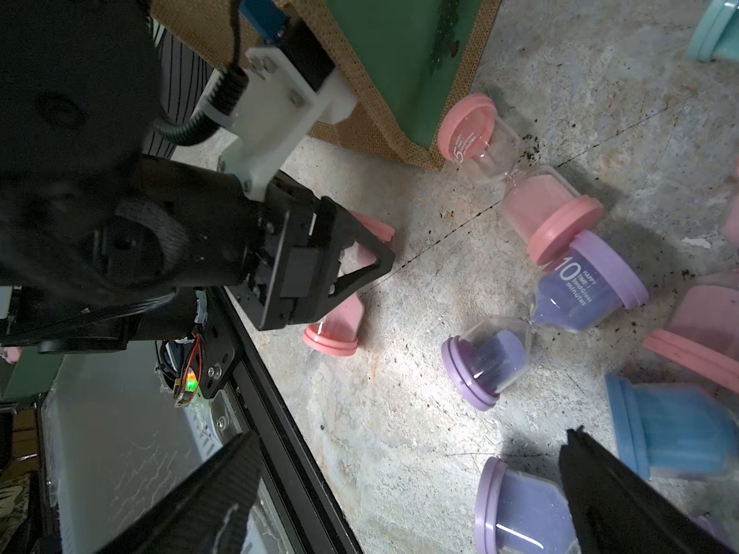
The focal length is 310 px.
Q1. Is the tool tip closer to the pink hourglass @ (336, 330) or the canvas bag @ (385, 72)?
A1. pink hourglass

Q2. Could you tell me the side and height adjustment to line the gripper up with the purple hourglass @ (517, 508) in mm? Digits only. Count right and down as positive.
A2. (+58, +85)

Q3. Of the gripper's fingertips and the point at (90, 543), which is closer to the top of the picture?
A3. the gripper's fingertips

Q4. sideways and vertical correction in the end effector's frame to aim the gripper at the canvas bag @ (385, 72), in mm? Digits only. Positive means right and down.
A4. (-13, -105)

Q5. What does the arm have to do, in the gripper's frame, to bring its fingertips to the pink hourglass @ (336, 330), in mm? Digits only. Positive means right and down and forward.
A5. (-54, +58, +137)

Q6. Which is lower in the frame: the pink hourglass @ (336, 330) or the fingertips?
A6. the fingertips

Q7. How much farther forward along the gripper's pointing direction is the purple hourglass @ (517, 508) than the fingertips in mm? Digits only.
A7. 31

